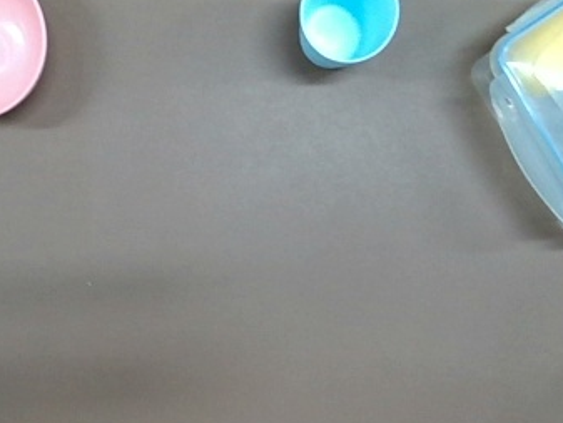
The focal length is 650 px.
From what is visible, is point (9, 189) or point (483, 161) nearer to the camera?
point (9, 189)

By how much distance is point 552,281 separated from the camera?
2.087ft

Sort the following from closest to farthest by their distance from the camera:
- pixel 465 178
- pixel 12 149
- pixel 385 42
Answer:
pixel 385 42 < pixel 12 149 < pixel 465 178

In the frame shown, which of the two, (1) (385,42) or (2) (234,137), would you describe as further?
(2) (234,137)

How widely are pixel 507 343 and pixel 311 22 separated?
13.79 inches

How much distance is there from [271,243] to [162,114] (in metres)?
0.154

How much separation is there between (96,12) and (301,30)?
7.44 inches

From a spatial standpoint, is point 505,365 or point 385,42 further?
point 505,365

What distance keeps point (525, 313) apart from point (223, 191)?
30.9 cm

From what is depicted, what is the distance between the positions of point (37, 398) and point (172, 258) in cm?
19.2

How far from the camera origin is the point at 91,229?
1.943 ft

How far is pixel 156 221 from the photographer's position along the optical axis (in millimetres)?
598

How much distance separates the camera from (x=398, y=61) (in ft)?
2.017

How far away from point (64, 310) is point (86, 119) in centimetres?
17.9

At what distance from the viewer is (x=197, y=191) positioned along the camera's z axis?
601 mm

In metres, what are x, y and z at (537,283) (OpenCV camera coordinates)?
(0.239, 0.070, 0.635)

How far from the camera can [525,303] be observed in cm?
63.4

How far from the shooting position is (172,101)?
1.956 ft

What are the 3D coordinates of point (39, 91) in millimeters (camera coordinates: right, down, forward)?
(-221, -110, 584)

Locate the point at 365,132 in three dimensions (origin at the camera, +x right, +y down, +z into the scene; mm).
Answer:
(74, -70, 614)

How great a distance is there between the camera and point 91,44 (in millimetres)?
587

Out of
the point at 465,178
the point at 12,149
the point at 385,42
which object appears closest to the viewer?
the point at 385,42

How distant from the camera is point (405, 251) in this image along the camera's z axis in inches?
24.47
